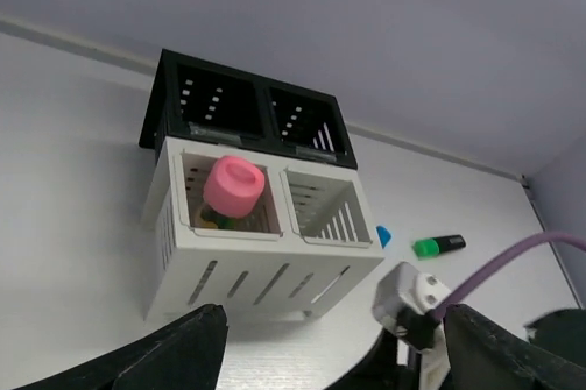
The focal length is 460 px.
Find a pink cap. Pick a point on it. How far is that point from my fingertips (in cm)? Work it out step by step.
Where the fingertips would meet: pixel (333, 312), depth ~ 14.9 cm
Pink cap: pixel (235, 183), depth ~ 35.0 cm
Forward = object depth - fingertip depth = 35.0 - 14.9 = 20.1 cm
Right of the fingertips ~ -8.3 cm
Down from the fingertips ~ -7.7 cm
Total distance = sqrt(forward**2 + right**2 + down**2) = sqrt(20.1**2 + (-8.3)**2 + (-7.7)**2) = 23.1 cm
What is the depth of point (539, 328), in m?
0.240
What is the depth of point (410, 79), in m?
0.708
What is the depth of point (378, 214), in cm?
65.5
